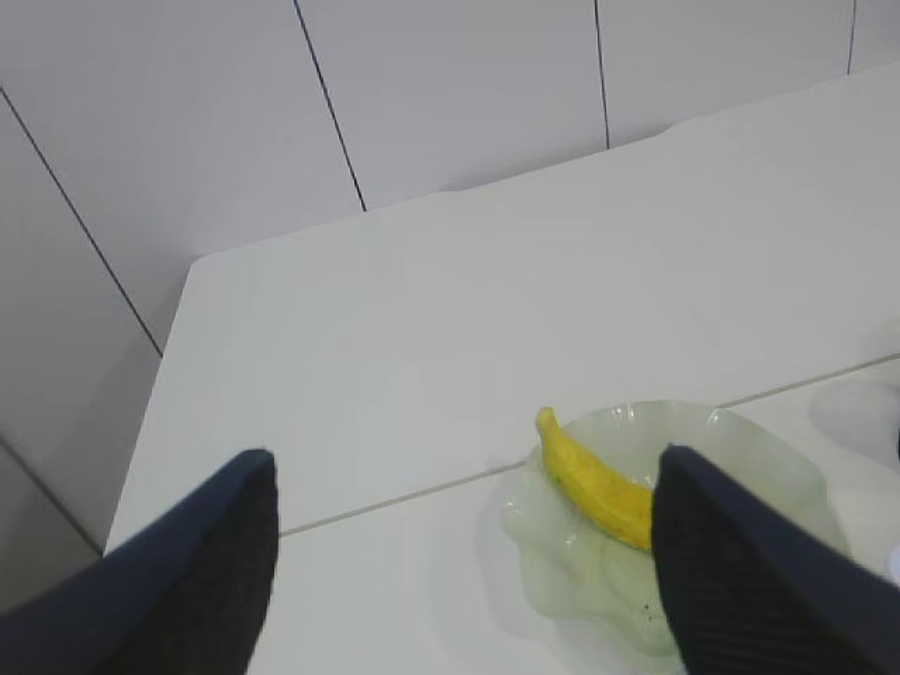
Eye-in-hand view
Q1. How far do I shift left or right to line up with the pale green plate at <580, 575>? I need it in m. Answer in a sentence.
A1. The left/right gap between the gripper fingers and the pale green plate at <580, 575> measures 0.088 metres to the right.

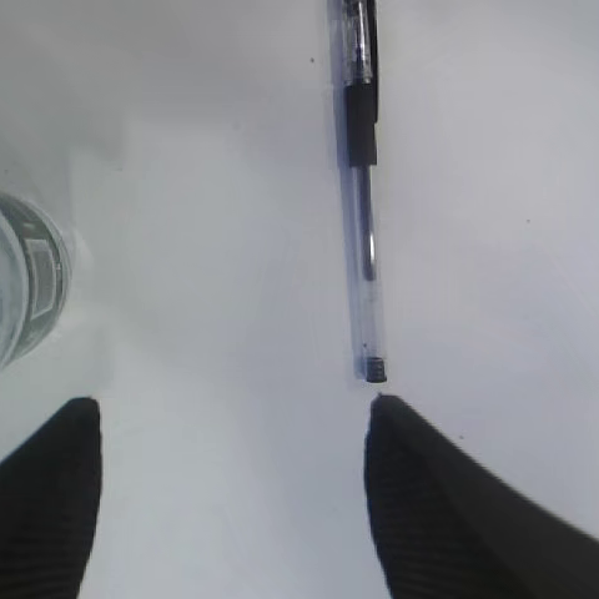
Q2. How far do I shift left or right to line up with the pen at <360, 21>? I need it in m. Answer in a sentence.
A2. The left/right gap between the gripper fingers and the pen at <360, 21> measures 0.049 metres to the right.

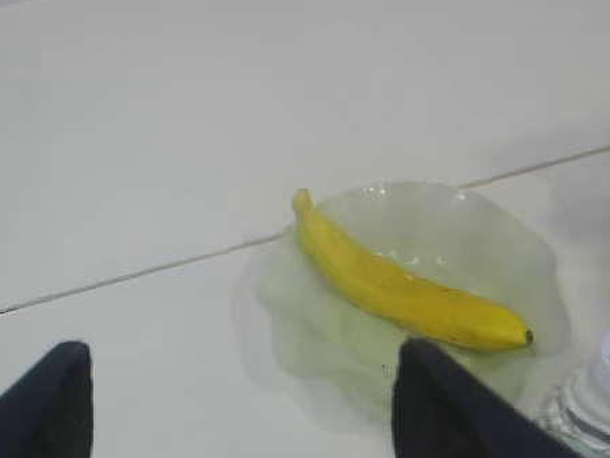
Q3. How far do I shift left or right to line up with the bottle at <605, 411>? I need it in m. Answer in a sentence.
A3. The left/right gap between the gripper fingers and the bottle at <605, 411> measures 0.173 metres to the right.

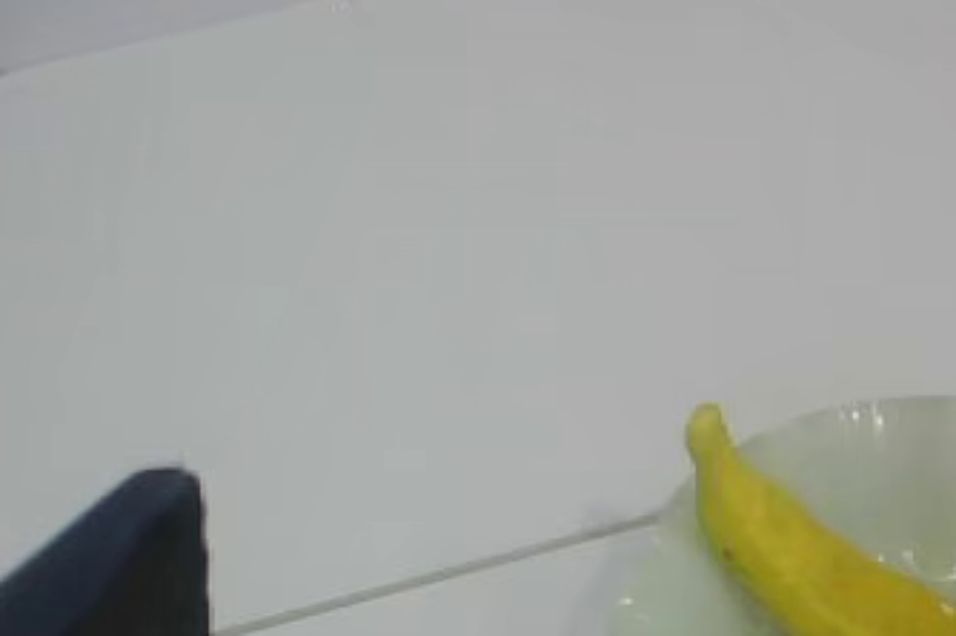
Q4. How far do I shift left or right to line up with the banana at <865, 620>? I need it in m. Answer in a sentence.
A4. The left/right gap between the gripper fingers and the banana at <865, 620> measures 0.104 metres to the right.

